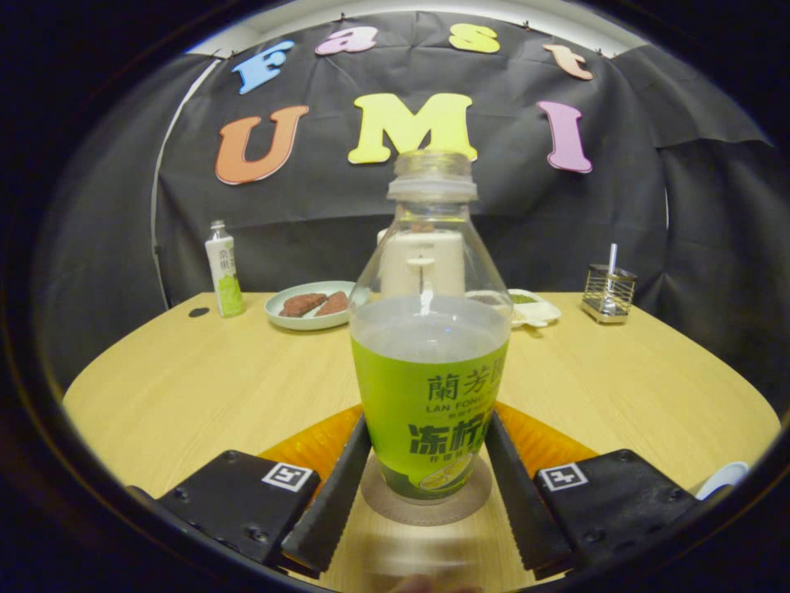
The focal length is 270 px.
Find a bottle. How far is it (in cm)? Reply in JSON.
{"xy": [429, 307], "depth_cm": 8.2}
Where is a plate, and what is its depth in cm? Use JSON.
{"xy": [327, 287], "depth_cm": 53.3}
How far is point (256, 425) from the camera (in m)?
0.17
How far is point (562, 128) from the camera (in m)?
0.53
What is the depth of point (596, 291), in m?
0.45
